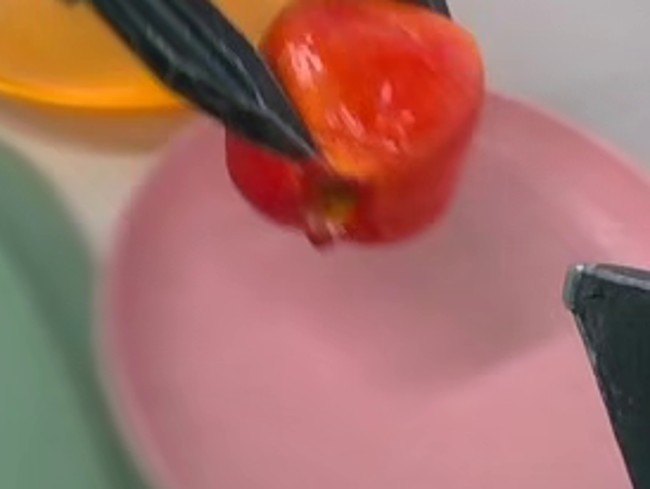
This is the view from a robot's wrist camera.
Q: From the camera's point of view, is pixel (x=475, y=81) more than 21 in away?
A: nope
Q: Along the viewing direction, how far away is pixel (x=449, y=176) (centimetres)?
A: 24.5 cm
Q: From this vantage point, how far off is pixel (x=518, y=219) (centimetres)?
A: 33.0 cm
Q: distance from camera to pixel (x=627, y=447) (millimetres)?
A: 98 mm
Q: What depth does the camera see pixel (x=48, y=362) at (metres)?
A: 0.258 m
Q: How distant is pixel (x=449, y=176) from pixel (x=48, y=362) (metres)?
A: 0.120 m
